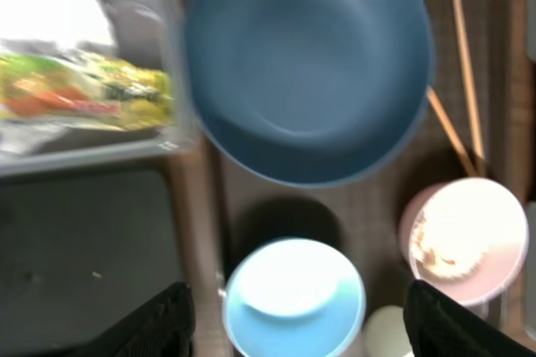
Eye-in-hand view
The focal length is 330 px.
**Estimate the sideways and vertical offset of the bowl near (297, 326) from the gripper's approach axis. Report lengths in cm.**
0.1 to the right / 19.7 down

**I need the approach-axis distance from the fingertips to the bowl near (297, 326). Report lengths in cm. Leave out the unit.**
15.6

